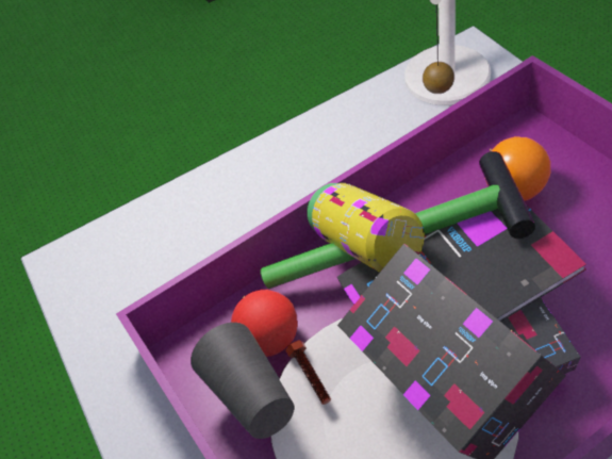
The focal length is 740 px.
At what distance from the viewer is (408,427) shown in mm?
723

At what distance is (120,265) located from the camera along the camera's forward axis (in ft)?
3.027

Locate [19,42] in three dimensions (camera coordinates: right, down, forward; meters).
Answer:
(-0.969, -0.633, 2.508)

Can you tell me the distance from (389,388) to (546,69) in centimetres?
45.0

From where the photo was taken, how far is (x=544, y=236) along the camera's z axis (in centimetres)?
74.8

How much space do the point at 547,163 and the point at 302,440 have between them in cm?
41.4

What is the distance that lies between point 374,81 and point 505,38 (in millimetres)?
1205

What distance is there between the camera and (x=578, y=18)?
2130 mm

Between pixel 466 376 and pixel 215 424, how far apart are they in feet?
0.949

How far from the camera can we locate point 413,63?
105.8cm

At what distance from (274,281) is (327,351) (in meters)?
0.099

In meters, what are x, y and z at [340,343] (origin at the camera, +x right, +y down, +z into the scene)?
(0.036, 0.121, 0.783)

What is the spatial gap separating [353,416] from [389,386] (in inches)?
1.92

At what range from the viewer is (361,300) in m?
0.691

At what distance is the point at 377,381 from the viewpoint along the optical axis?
0.760m

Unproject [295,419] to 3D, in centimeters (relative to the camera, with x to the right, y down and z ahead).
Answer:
(-1.1, 19.0, 73.7)

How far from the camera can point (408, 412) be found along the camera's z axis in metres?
0.733

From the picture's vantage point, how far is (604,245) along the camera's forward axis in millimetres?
826
